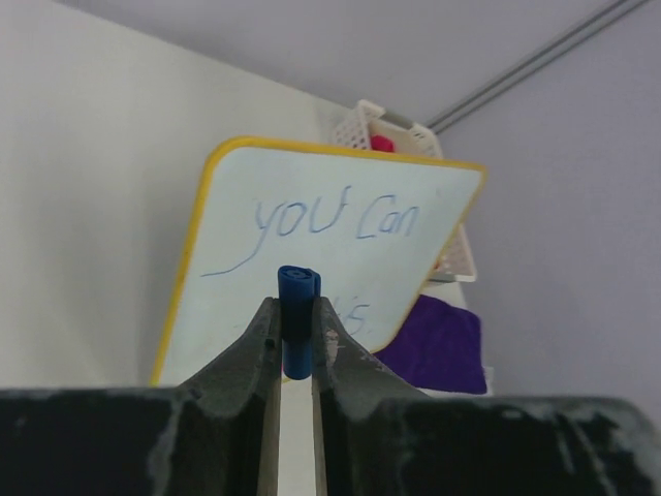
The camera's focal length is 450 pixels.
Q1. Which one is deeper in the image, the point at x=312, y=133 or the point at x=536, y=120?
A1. point at x=536, y=120

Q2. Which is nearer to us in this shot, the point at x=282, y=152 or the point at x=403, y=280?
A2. point at x=282, y=152

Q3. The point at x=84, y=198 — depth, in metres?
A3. 0.44

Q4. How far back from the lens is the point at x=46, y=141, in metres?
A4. 0.44

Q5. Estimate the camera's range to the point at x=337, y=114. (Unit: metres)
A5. 0.80

